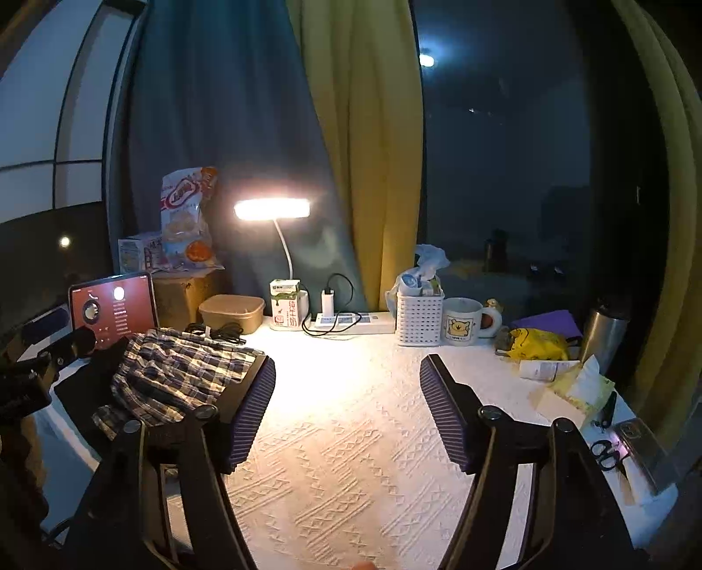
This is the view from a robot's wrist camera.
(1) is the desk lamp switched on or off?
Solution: switched on
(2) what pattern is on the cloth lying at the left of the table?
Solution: a plaid check
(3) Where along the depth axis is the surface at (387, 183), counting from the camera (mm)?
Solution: 525
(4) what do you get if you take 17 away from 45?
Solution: 45 minus 17 is 28.
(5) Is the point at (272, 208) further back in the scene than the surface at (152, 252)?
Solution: No.
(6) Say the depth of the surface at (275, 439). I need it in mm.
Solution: 308
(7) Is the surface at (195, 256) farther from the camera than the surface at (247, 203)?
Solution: Yes.
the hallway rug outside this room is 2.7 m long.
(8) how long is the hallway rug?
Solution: 2.7 m
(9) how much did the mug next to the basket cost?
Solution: i can't tell the mug's price from a photo.
